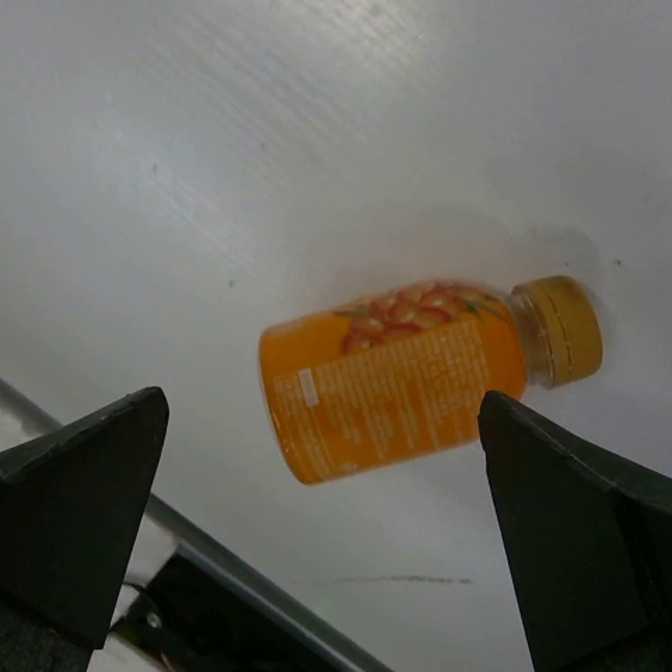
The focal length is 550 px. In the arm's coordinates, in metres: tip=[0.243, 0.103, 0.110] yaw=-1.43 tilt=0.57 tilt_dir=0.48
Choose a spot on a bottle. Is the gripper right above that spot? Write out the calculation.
Bottle: pixel (377, 381)
Going straight down, the gripper lands at: (345, 357)
Gap right in the picture ≈ 0.011 m
Gap up in the picture ≈ -0.008 m
Picture right, in the arm's axes = (cos(yaw), sin(yaw)) = (cos(-1.43), sin(-1.43)) = (0.140, -0.990)
Picture up, in the arm's axes = (-sin(yaw), cos(yaw)) = (0.990, 0.140)
Move = gap right · picture right + gap up · picture up = 0.011 · (0.140, -0.990) + (-0.008) · (0.990, 0.140) = (-0.006, -0.012) m
Goal = tip + move = (0.243, 0.103) + (-0.006, -0.012) = (0.237, 0.091) m
Distance to move = √((-0.006)² + (-0.012)²) = 0.013 m
Lined up (within 0.02 m)? 0.013 < 0.02, so yes
